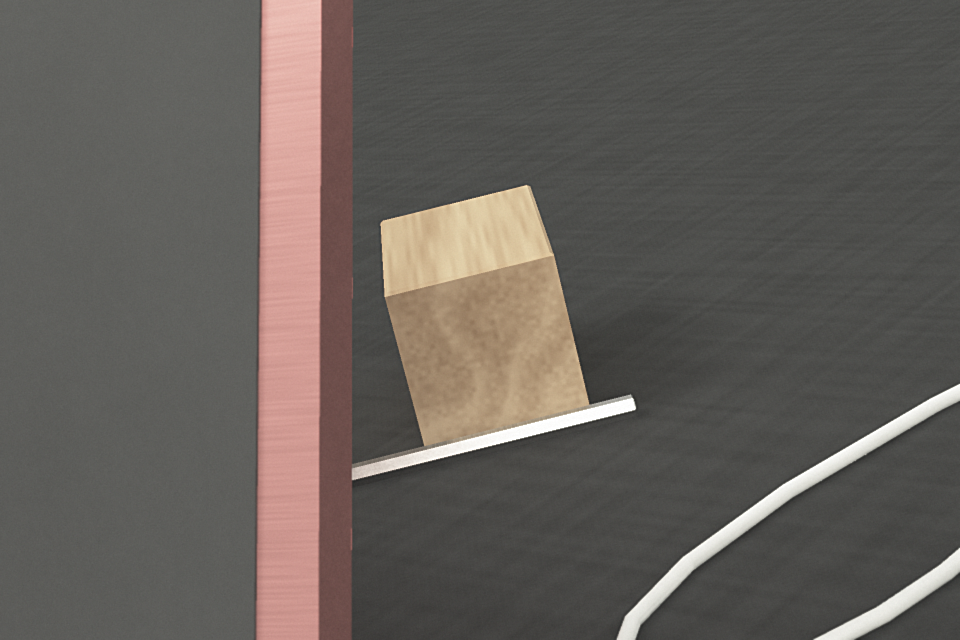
> Camera-to-block at (479, 315) range?
A: 66 cm
B: 33 cm
C: 47 cm
C
> Out of the spot at (162, 148) and the spot at (780, 357), which is closer in?
A: the spot at (162, 148)
B: the spot at (780, 357)
A
> what depth is the spot at (489, 322) at
A: 118 cm
B: 47 cm
C: 74 cm
D: 186 cm
B
> I need to know which is nearer the camera, the spot at (8, 238) or the spot at (466, 303).
A: the spot at (8, 238)
B: the spot at (466, 303)
A
> depth of the spot at (308, 419)
A: 26 cm
B: 47 cm
A
